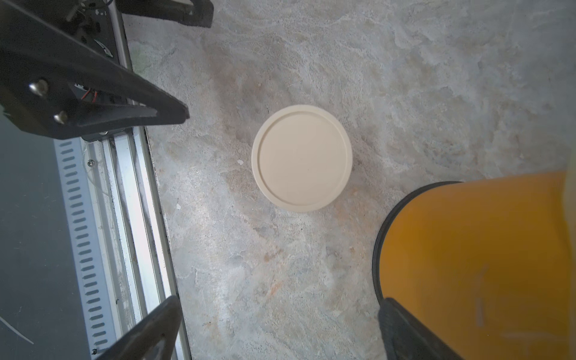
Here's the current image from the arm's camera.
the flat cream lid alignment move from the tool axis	Right 2 centimeters, up 4 centimeters.
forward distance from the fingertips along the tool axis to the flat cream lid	9 centimeters.
